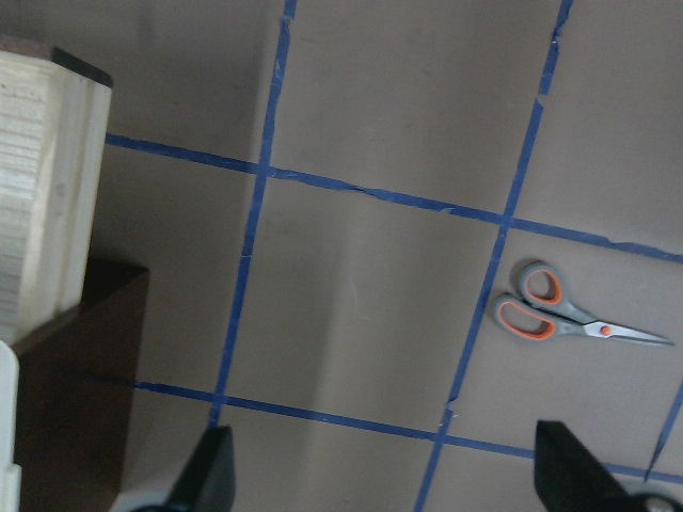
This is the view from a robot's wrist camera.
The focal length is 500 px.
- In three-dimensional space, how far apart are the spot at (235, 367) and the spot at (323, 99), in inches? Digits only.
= 10.9
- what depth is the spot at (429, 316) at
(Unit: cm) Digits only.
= 49.9
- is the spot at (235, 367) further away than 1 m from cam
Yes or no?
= No.
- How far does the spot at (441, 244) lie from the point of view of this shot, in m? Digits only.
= 0.483
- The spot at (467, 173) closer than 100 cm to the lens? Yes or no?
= Yes.
